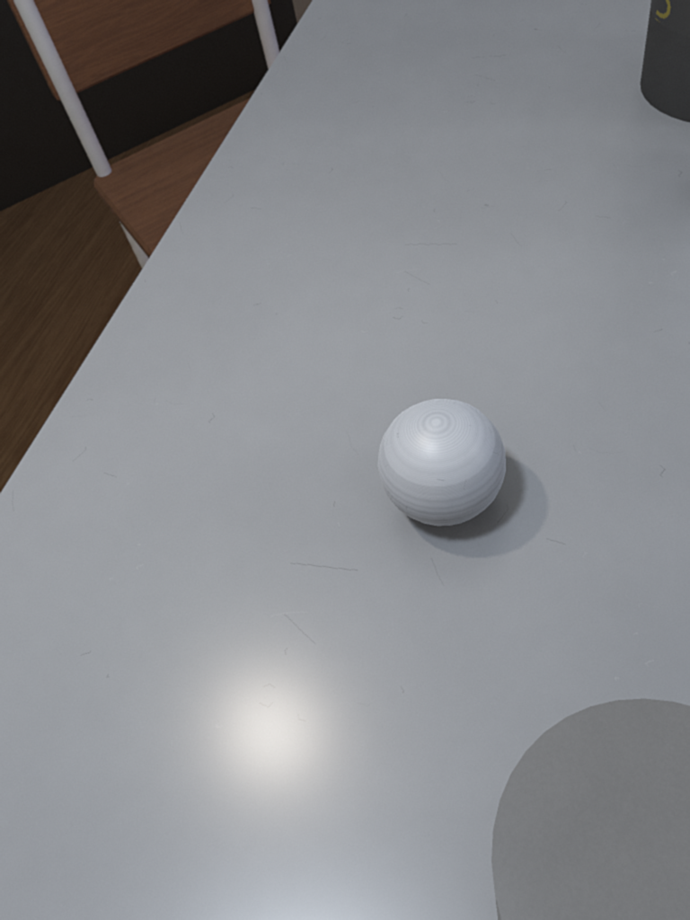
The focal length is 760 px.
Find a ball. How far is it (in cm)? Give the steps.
Location: (441, 462)
Edges: (378, 462), (505, 462)
Apparent span = 505 - 378 = 127 px
Real span ≈ 4.1 cm
Depth = focal length * real span / apparent span = 760 * 4.1 / 127 = 24.5 cm
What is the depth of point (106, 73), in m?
1.30
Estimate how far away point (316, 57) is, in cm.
49.4
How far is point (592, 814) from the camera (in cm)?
13.3
